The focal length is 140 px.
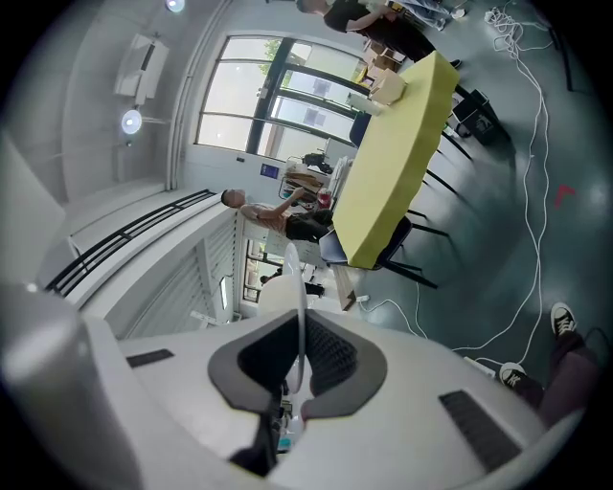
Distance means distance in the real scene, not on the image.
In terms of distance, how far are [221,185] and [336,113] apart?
11.697 ft

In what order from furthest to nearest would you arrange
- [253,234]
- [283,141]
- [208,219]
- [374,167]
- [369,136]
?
1. [253,234]
2. [283,141]
3. [208,219]
4. [369,136]
5. [374,167]

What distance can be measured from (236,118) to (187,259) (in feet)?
12.040

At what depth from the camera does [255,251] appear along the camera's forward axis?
4.914m

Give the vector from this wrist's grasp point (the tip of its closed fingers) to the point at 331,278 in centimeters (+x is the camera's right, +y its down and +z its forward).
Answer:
(67.2, 84.0, 334.9)

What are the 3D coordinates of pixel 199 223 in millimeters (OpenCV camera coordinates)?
(-1609, -294, 1931)

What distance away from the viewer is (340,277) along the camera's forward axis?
2.742 m

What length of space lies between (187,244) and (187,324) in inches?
78.04

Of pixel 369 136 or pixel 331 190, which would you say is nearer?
pixel 369 136

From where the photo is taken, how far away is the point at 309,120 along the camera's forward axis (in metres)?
2.992

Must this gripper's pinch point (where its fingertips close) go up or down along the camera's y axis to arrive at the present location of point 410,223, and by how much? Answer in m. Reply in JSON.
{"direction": "up", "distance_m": 0.165}

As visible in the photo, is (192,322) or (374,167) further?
(192,322)

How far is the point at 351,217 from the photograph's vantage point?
0.869 m

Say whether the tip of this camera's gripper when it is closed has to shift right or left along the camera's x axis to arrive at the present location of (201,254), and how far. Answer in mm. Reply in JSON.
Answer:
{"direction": "left", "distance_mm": 1846}

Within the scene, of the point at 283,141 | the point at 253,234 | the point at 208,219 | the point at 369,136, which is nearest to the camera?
the point at 369,136

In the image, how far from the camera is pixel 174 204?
2435mm

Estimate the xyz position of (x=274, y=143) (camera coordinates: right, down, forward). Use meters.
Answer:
(-0.786, -2.589, 3.291)

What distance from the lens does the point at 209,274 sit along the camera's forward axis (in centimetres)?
258.9

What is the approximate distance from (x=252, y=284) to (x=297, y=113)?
6.064m

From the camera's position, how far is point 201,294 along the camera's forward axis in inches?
109.76

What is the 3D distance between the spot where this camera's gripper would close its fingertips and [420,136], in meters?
0.689

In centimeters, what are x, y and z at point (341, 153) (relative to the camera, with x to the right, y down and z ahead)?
(82.5, -200.4, 290.7)

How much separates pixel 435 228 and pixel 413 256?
0.296 meters

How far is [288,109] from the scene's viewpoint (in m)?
2.862

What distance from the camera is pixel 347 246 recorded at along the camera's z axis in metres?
0.818

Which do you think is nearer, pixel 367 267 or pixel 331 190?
pixel 367 267

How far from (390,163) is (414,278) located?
2.265 feet
